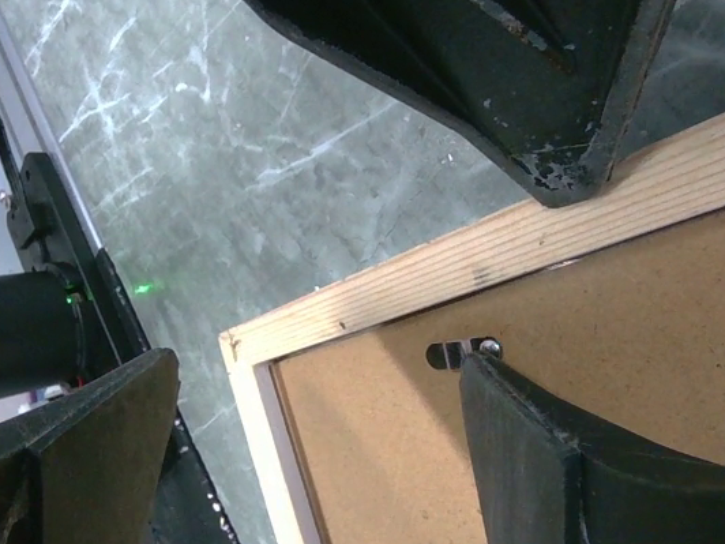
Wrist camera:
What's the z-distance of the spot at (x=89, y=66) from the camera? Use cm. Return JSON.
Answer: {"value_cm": 29.5}
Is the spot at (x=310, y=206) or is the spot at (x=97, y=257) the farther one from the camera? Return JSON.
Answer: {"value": "spot at (x=97, y=257)"}
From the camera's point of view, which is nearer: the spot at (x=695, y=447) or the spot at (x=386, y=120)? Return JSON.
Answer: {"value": "spot at (x=695, y=447)"}
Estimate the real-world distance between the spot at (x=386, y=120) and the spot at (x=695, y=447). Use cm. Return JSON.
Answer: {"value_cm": 11.6}
